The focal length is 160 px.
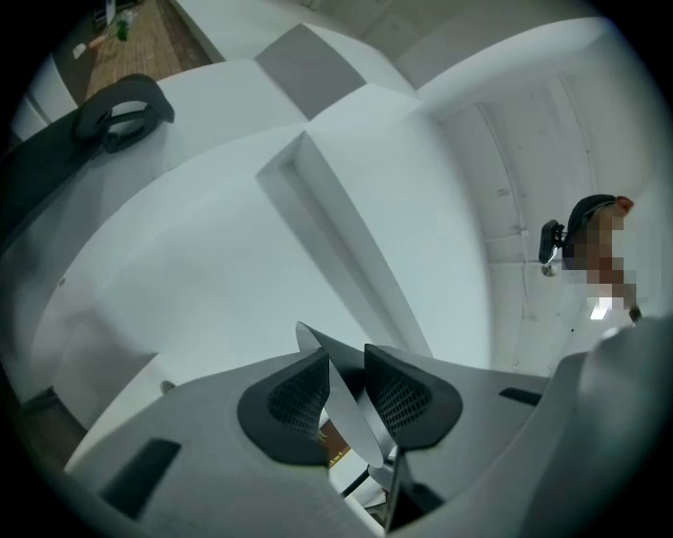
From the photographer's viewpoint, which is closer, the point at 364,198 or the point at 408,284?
the point at 364,198

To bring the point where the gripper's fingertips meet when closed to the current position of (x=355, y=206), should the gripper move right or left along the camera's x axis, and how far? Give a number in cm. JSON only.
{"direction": "right", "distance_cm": 4.1}

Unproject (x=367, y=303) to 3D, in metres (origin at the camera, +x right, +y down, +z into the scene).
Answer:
(0.123, 0.149, 0.670)

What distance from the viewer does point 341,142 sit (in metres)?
0.412

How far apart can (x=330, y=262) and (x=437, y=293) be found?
501 millimetres

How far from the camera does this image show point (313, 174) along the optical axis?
46.5 centimetres

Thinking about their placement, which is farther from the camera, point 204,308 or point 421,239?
point 421,239

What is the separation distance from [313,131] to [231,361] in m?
0.725

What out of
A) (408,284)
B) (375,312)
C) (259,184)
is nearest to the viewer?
(259,184)

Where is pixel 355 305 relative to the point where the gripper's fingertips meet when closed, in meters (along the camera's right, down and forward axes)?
(0.061, 0.096, 0.526)

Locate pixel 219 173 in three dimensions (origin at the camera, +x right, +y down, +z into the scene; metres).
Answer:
(-0.306, -0.243, 0.313)

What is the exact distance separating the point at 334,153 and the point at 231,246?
15.77 inches

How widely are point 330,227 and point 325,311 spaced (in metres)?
0.308

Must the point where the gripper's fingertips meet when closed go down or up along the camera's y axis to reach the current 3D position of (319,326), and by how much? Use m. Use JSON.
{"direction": "down", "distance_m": 0.153}

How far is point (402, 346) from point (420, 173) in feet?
2.842

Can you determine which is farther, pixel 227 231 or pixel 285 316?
pixel 285 316

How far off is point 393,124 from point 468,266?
87.2cm

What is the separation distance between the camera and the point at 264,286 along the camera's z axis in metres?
0.451

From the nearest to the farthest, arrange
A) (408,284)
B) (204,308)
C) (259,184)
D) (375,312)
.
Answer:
(204,308), (259,184), (408,284), (375,312)

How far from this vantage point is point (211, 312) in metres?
0.367

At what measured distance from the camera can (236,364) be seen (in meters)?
0.390

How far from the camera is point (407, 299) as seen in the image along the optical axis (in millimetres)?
553

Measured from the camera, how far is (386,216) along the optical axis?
49.2cm

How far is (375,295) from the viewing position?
693 millimetres

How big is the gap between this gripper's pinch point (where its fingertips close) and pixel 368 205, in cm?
43.6

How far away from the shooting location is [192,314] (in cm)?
33.8

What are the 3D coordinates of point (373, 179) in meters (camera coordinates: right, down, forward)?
(0.113, -0.291, 0.468)
